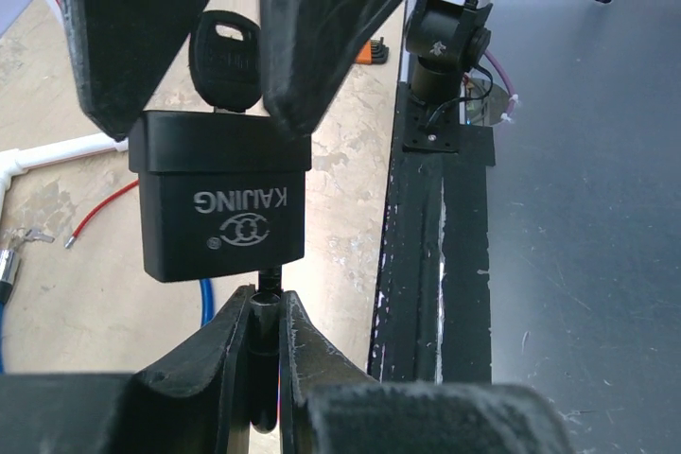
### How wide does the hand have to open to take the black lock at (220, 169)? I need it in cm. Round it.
5 cm

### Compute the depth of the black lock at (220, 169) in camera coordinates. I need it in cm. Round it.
11 cm

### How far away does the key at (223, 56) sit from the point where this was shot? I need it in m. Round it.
0.11 m

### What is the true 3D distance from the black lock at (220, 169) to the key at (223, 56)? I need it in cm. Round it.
3 cm

